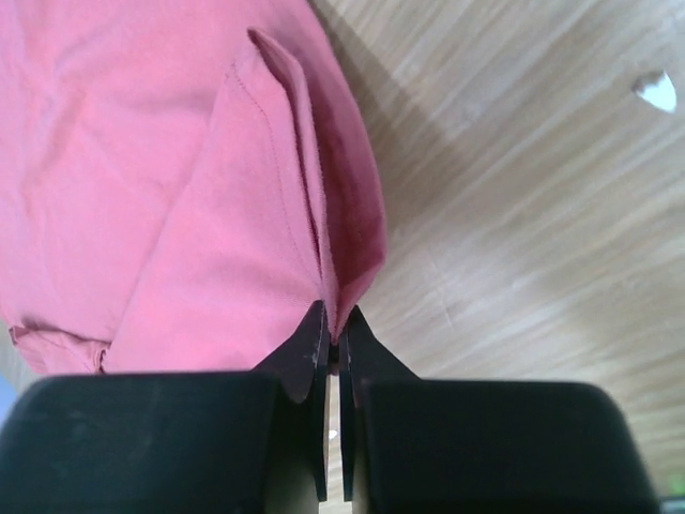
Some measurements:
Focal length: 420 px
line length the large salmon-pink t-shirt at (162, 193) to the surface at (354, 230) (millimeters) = 153
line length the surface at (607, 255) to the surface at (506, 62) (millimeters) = 82
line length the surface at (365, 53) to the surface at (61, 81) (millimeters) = 233
